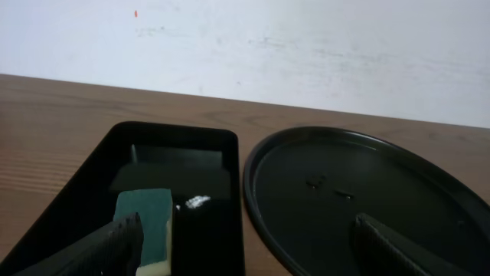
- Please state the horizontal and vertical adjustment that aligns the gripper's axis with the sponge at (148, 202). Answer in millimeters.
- Left: 105 mm, then down: 106 mm
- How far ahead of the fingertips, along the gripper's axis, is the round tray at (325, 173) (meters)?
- 0.268 m
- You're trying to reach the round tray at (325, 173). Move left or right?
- Right
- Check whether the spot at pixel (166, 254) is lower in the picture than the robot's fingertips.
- Yes
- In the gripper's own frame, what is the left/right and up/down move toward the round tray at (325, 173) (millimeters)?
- Right: 129 mm, then down: 157 mm
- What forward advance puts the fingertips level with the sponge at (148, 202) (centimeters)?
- 13.8 cm
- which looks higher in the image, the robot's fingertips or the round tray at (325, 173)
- The round tray at (325, 173)
